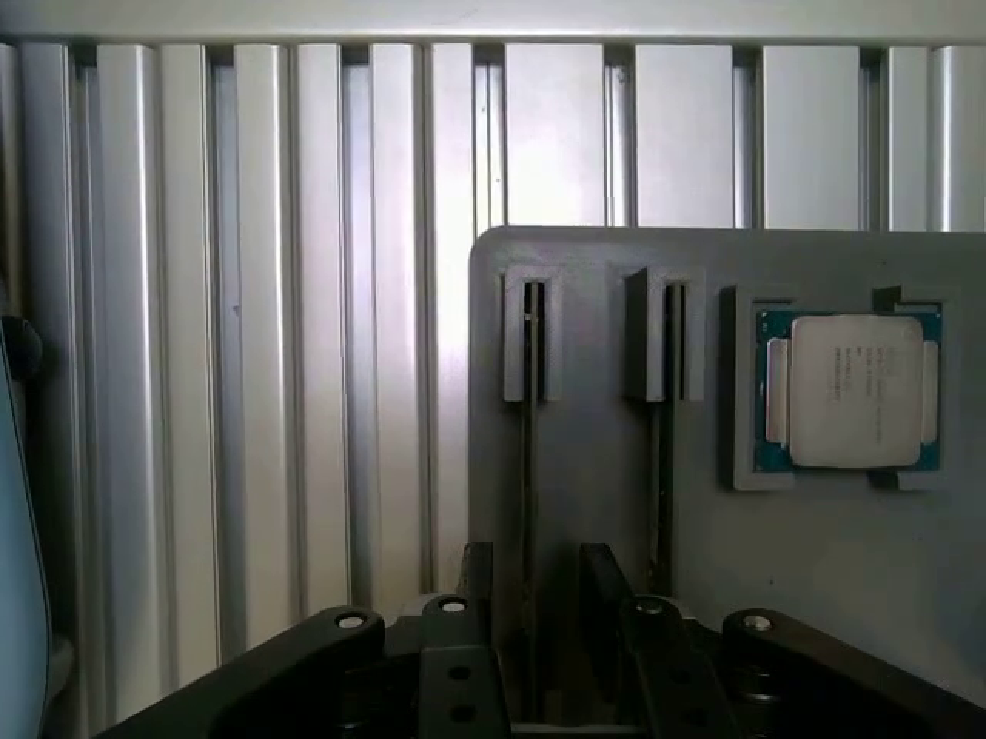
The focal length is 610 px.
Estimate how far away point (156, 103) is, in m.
0.177
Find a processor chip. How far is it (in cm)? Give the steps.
Position in the image: (848, 377)
Endpoints: (762, 390), (938, 392)
Span in the image = √((938 - 762)² + (392 - 390)²) = 176 px
Actual span ≈ 5.0 cm
Depth = focal length × actual span / span in the image = 610 × 5.0 / 176 = 17.3 cm
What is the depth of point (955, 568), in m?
0.181
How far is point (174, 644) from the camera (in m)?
0.179
